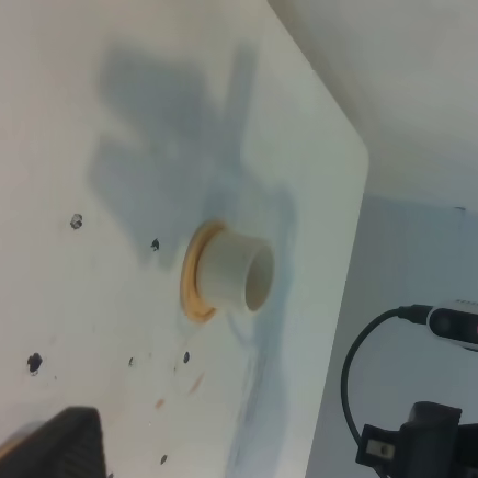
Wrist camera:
**Question:** Report the distance the teacup at pixel 235,275 lies ahead of the fingertips along the gripper's heading.
A. 0.300 m
B. 0.609 m
**Answer:** A

**Question:** is the teacup at pixel 235,275 left of the jaws
A. No
B. Yes
**Answer:** B

